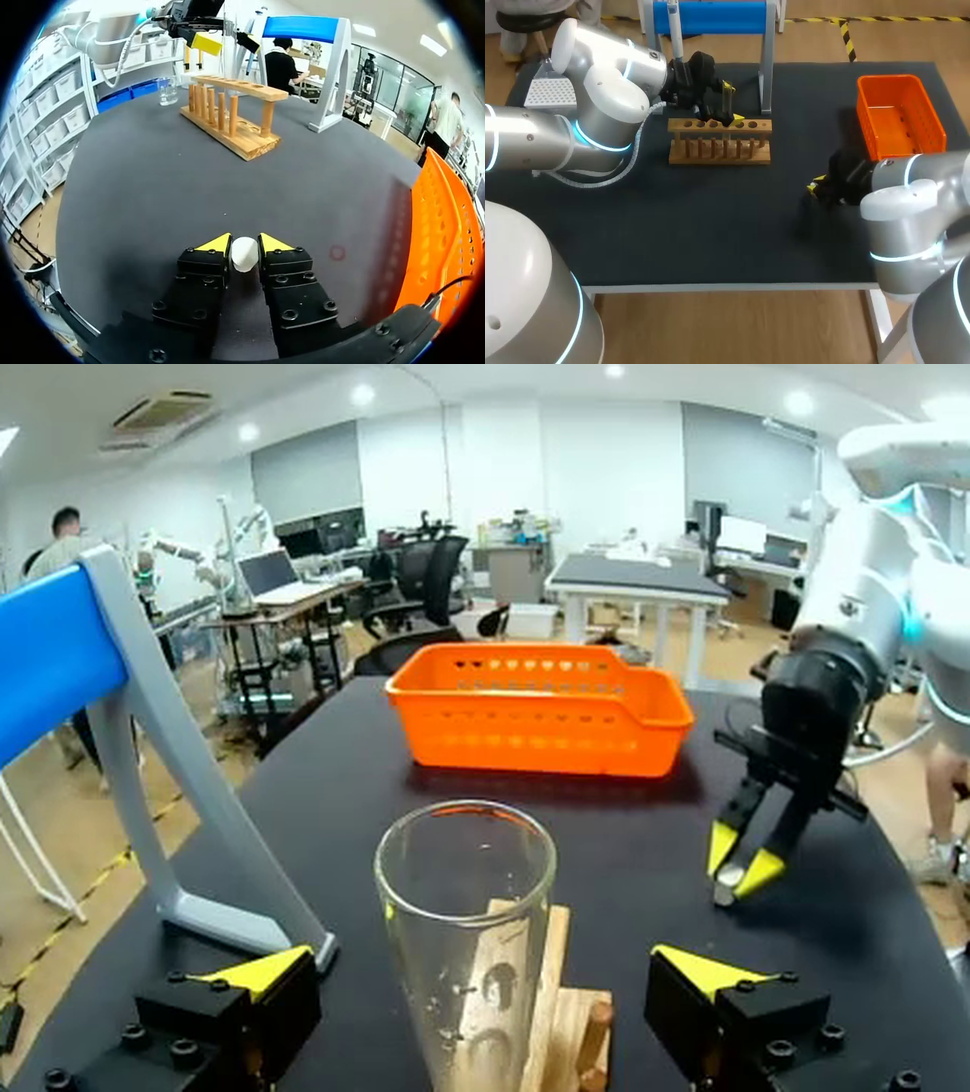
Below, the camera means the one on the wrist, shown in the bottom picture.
How far does the camera sit from the surface at [771, 736] (metres)?
The surface at [771, 736] is at a depth of 0.29 m.
Please tell me the depth of the surface at [297, 488] as seen from the camera. [metres]
From the viewpoint of this photo, the surface at [297, 488] is 5.07 m away.
What is the distance between the camera and the surface at [142, 562] (metres)?
In camera coordinates, the surface at [142, 562] has a depth of 1.95 m.
Find the depth of the surface at [557, 454]. [metres]
By my estimate, the surface at [557, 454] is 4.31 m from the camera.
